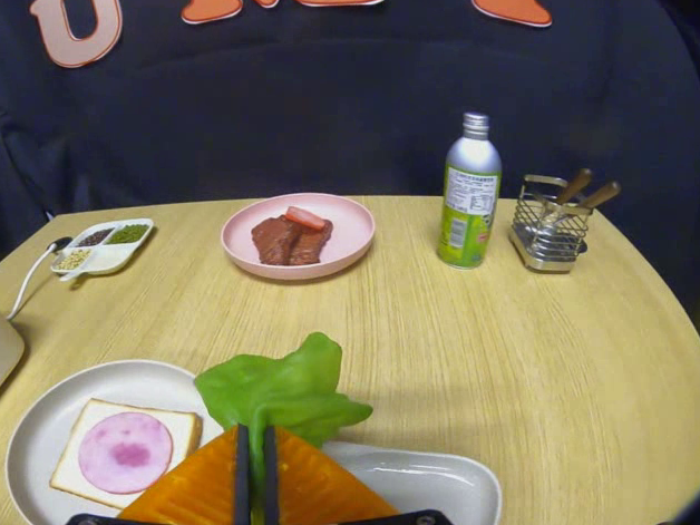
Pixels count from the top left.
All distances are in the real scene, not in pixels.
Input: How far from the spot at pixel (294, 501) is the spot at pixel (70, 405)? Tell me briefly.
Output: Just about 10.7 in.
Input: Estimate the distance between the camera and the spot at pixel (161, 293). Tell me briefly.
Output: Somewhere near 15.7 in.
Input: Along the viewing direction, how far away is the spot at pixel (294, 501)? Tell me briefly.
Output: Around 3.3 in.
